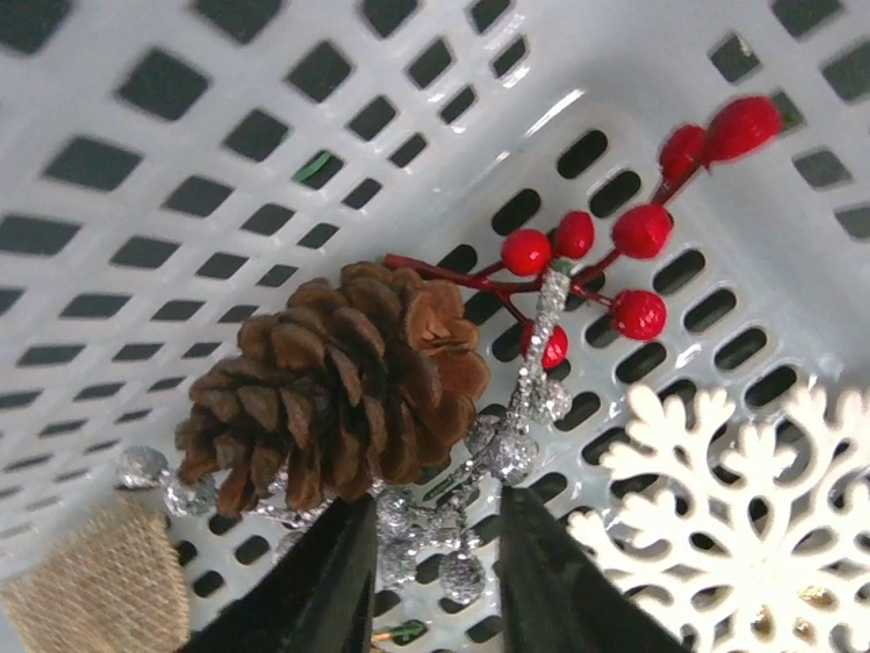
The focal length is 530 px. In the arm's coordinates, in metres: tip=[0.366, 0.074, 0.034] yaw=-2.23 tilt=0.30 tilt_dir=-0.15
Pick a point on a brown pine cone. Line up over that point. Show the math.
Brown pine cone: at (351, 387)
Going straight down, the gripper lands at: (452, 477)
Error right in the image: about -0.010 m
Error up in the image: about 0.028 m
Image right, in the arm's axes = (cos(yaw), sin(yaw)) = (cos(-2.23), sin(-2.23)) = (-0.612, -0.790)
Image up, in the arm's axes = (-sin(yaw), cos(yaw)) = (0.790, -0.612)
Move = error right * image right + error up * image up = -0.010 * (-0.612, -0.790) + 0.028 * (0.790, -0.612) = (0.028, -0.009) m
New position = tip + move = (0.366, 0.074) + (0.028, -0.009) = (0.394, 0.065) m
Length of the move = sqrt(0.028^2 + (-0.009)^2) = 0.029 m
Lined up before the move (within 0.02 m)? 0.029 >= 0.02, so no
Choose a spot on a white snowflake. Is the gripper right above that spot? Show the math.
White snowflake: at (736, 574)
Going straight down, the gripper lands at: (452, 477)
Error right in the image: about 0.057 m
Error up in the image: about -0.017 m
Image right, in the arm's axes = (cos(yaw), sin(yaw)) = (cos(-2.23), sin(-2.23)) = (-0.612, -0.790)
Image up, in the arm's axes = (-sin(yaw), cos(yaw)) = (0.790, -0.612)
Move = error right * image right + error up * image up = 0.057 * (-0.612, -0.790) + (-0.017) * (0.790, -0.612) = (-0.048, -0.035) m
New position = tip + move = (0.366, 0.074) + (-0.048, -0.035) = (0.318, 0.039) m
Length of the move = sqrt((-0.048)^2 + (-0.035)^2) = 0.059 m
Lined up (within 0.02 m)? 0.059 >= 0.02, so no
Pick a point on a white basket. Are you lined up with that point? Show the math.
White basket: at (131, 289)
Going straight down, the gripper lands at: (452, 477)
Error right in the image: about -0.037 m
Error up in the image: about 0.042 m
Image right, in the arm's axes = (cos(yaw), sin(yaw)) = (cos(-2.23), sin(-2.23)) = (-0.612, -0.790)
Image up, in the arm's axes = (-sin(yaw), cos(yaw)) = (0.790, -0.612)
Move = error right * image right + error up * image up = -0.037 * (-0.612, -0.790) + 0.042 * (0.790, -0.612) = (0.056, 0.004) m
New position = tip + move = (0.366, 0.074) + (0.056, 0.004) = (0.422, 0.078) m
Length of the move = sqrt(0.056^2 + 0.004^2) = 0.056 m
Lined up (within 0.02 m)? 0.056 >= 0.02, so no
